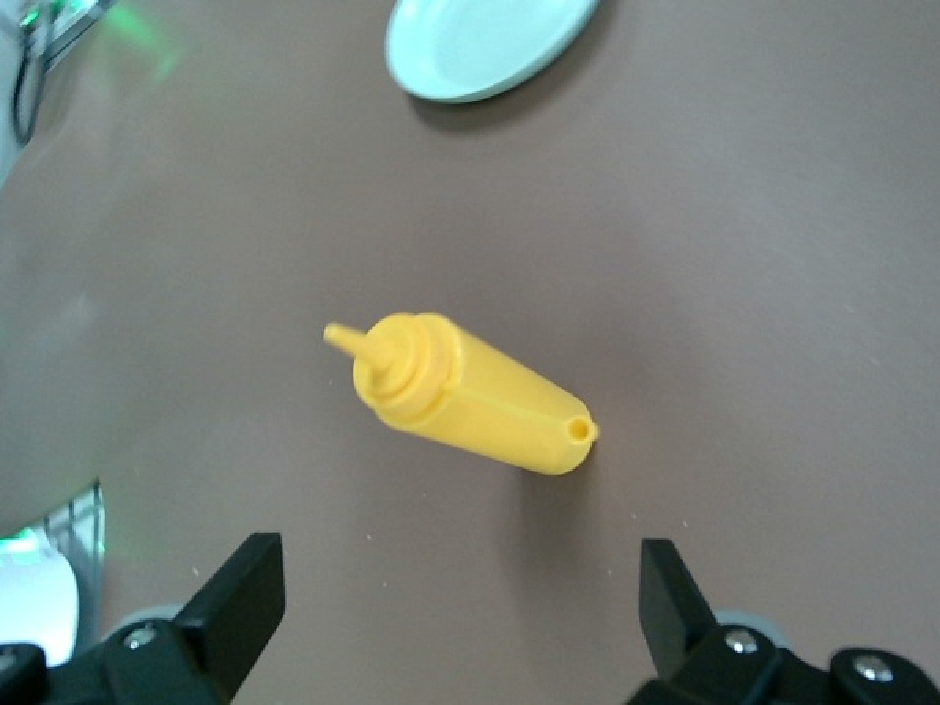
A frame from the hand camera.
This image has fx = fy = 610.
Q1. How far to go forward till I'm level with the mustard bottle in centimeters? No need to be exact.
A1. 7 centimeters.

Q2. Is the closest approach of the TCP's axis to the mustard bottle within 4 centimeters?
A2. Yes.

